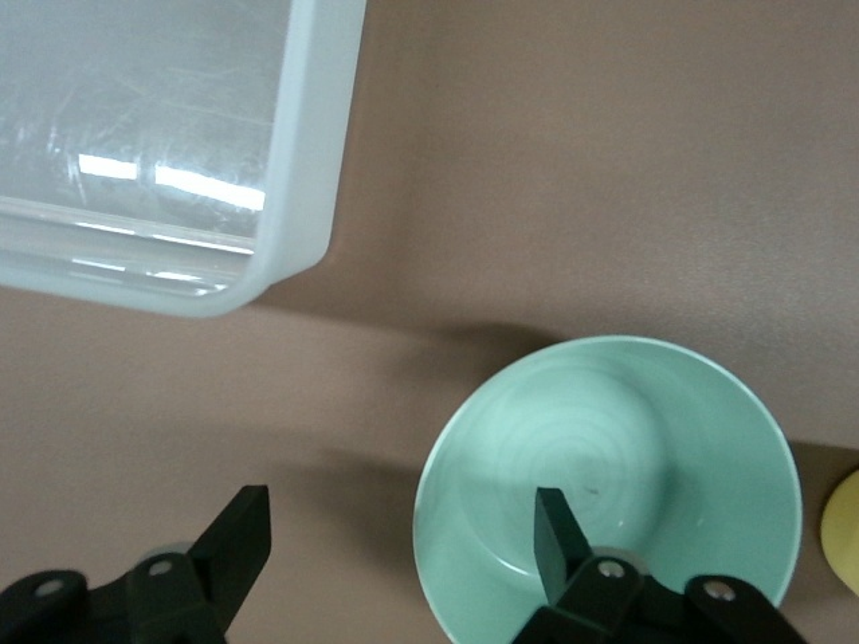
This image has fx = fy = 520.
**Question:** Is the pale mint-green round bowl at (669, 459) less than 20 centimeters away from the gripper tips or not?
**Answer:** Yes

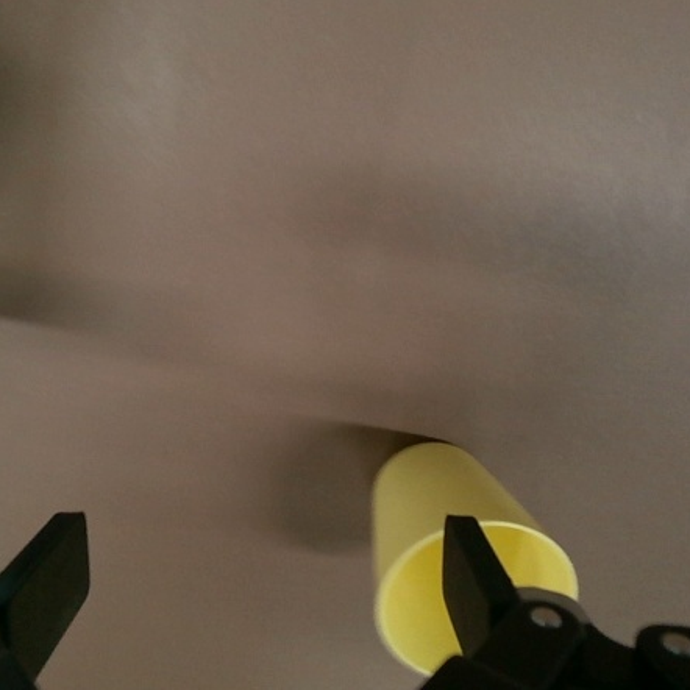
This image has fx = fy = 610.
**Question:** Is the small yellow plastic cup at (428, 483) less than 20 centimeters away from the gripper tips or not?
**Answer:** Yes

